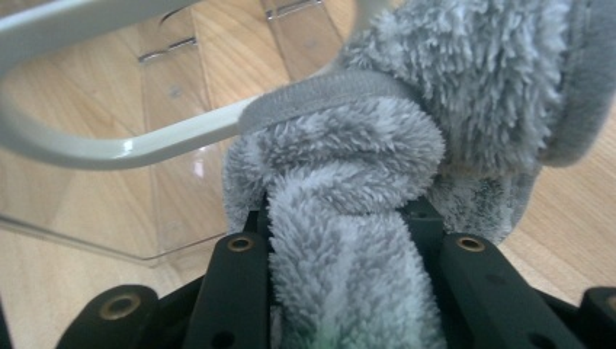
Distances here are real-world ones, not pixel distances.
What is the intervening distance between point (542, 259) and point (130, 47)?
302mm

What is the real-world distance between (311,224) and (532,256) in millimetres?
129

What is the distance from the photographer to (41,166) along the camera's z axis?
0.691 ft

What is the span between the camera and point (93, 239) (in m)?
0.182

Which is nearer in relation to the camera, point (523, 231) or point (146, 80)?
point (523, 231)

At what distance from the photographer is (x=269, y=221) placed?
78mm

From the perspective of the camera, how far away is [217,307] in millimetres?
55

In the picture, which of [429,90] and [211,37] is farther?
[211,37]

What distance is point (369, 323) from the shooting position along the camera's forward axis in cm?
6.0

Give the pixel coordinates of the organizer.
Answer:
(180, 146)

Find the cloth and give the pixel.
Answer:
[349, 202]

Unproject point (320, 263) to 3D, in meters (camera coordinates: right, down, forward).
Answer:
(0.003, 0.019, 0.066)

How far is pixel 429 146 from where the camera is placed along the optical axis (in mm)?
77

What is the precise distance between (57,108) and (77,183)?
0.242 feet

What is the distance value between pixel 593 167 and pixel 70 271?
0.928 feet

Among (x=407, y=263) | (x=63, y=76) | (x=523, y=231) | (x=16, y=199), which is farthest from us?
(x=63, y=76)

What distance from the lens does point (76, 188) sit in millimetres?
199

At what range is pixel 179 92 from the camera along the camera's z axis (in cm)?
22.0

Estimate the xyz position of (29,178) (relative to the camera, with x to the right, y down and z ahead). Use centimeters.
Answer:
(-18.5, 0.3, 20.8)
